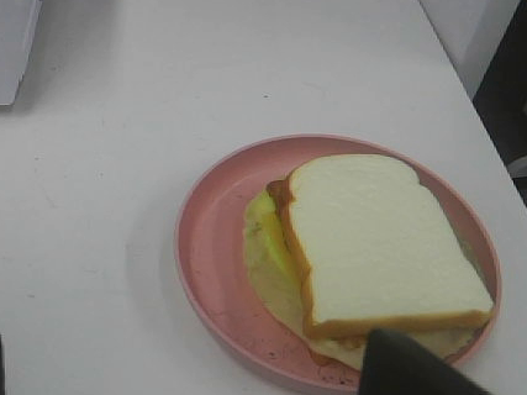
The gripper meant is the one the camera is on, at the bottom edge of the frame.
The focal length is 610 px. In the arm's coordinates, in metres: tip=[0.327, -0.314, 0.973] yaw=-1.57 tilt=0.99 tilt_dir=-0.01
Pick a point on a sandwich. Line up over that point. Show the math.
Sandwich: at (380, 253)
Where the gripper would land: below the image
Error right in the image ≈ 0.128 m
Error up in the image ≈ 0.155 m
Image right, in the arm's axes = (cos(yaw), sin(yaw)) = (cos(-1.57), sin(-1.57)) = (0.001, -1.000)
Image up, in the arm's axes = (-sin(yaw), cos(yaw)) = (1.000, 0.001)
Move = error right × image right + error up × image up = 0.128 × (0.001, -1.000) + 0.155 × (1.000, 0.001) = (0.155, -0.128) m
Goal = tip + move = (0.327, -0.314) + (0.155, -0.128) = (0.482, -0.442) m
Distance to move = √(0.155² + (-0.128)²) = 0.201 m
Already lined up (within 0.02 m)? 0.201 ≥ 0.02, so no
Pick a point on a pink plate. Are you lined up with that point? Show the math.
Pink plate: at (207, 258)
Where the gripper would land: below the image
Error right in the image ≈ 0.027 m
Error up in the image ≈ 0.180 m
Image right, in the arm's axes = (cos(yaw), sin(yaw)) = (cos(-1.57), sin(-1.57)) = (0.001, -1.000)
Image up, in the arm's axes = (-sin(yaw), cos(yaw)) = (1.000, 0.001)
Move = error right × image right + error up × image up = 0.027 × (0.001, -1.000) + 0.180 × (1.000, 0.001) = (0.180, -0.027) m
Goal = tip + move = (0.327, -0.314) + (0.180, -0.027) = (0.507, -0.341) m
Distance to move = √(0.180² + (-0.027)²) = 0.182 m
Lined up (within 0.02 m)? 0.182 ≥ 0.02, so no
